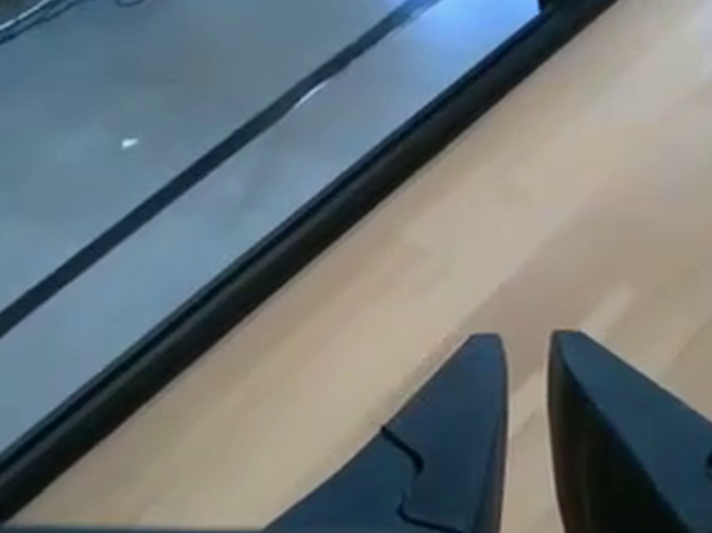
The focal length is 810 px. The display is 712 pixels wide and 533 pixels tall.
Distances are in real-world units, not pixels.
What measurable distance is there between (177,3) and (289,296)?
100.28 inches

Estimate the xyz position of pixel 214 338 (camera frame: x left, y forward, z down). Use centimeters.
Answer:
(7.5, 44.2, 3.8)

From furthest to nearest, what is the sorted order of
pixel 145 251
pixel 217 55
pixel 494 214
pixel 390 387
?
pixel 217 55
pixel 145 251
pixel 494 214
pixel 390 387

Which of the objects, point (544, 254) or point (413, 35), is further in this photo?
point (413, 35)

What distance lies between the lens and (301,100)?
2.174m

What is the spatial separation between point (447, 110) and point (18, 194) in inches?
79.87

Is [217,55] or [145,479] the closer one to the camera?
[145,479]

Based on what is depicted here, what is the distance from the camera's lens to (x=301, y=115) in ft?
6.990

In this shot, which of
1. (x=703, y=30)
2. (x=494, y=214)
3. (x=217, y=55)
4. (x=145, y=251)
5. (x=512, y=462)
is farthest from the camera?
(x=217, y=55)

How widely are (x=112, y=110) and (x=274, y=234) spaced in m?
2.117

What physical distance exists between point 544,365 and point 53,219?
1974 millimetres

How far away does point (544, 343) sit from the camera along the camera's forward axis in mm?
381

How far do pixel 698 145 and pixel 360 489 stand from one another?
1.393 ft

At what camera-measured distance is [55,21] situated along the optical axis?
9.629 ft

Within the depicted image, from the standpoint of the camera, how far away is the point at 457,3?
2.285 meters

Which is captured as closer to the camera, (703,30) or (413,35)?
(703,30)

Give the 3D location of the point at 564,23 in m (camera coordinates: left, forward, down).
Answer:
(-0.140, 0.523, -0.163)

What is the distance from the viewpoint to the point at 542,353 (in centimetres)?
37.9

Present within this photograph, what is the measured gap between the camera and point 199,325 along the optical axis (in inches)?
17.20

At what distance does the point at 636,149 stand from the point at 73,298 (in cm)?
167.5

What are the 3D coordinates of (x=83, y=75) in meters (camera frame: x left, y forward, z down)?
(0.860, 2.609, -0.609)

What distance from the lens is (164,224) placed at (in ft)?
6.527

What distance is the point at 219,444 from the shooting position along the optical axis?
1.314 ft
